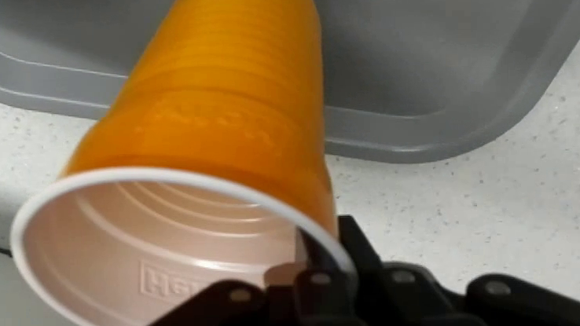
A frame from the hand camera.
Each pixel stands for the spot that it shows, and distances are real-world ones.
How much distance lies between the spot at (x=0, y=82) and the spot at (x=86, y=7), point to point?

~6.5 centimetres

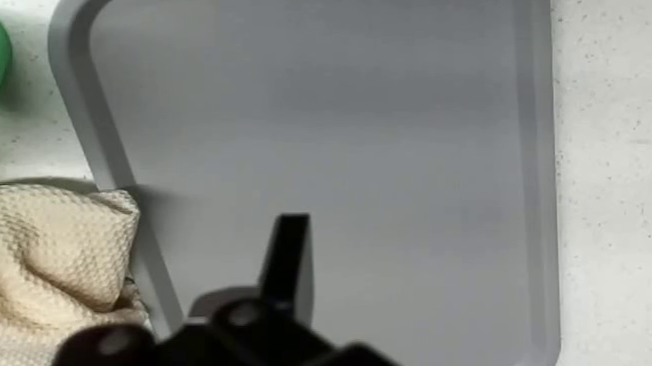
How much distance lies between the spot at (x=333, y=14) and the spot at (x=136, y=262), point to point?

~21.9 centimetres

